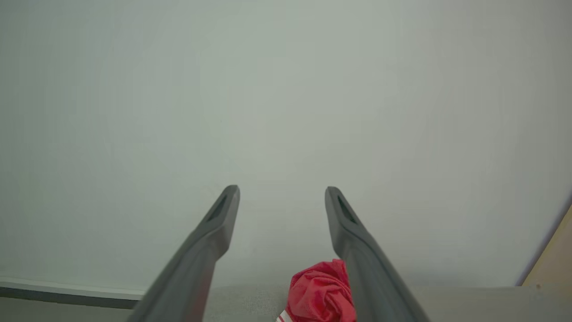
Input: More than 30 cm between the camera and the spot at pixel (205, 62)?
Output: yes
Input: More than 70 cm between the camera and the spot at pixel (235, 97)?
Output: no
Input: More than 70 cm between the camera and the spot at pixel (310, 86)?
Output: no
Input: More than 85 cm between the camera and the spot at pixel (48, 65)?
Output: no
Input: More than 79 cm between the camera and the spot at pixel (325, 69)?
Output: no
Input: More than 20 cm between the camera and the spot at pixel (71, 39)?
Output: yes
